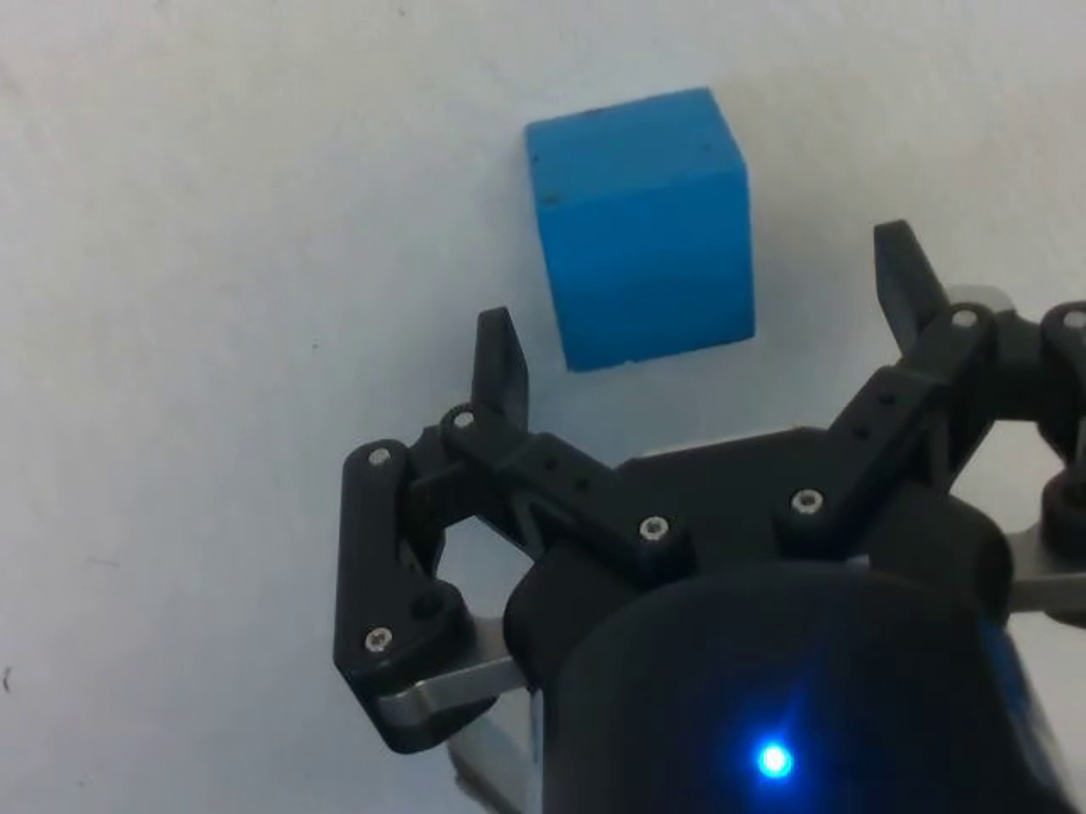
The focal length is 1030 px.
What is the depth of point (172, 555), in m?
0.352
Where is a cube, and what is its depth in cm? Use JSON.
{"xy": [640, 228], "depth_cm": 22.8}
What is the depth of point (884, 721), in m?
0.103
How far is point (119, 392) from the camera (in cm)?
31.0
